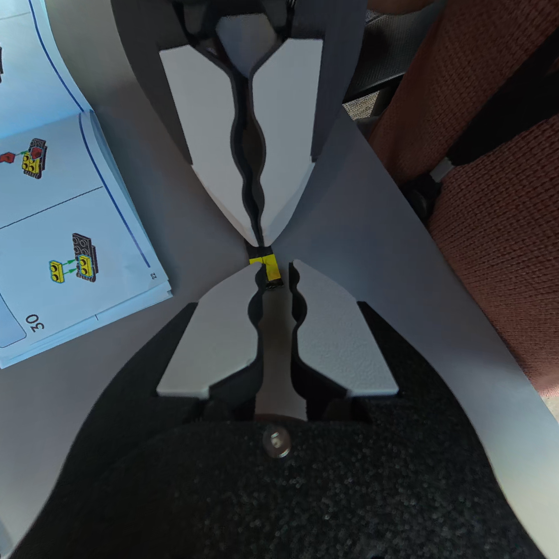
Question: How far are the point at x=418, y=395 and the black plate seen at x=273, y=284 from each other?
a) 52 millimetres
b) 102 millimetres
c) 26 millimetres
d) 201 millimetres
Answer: b)

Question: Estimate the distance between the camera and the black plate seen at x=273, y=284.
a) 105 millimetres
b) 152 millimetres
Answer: b)

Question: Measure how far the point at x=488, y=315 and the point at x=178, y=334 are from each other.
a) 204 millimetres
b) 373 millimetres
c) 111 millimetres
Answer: a)

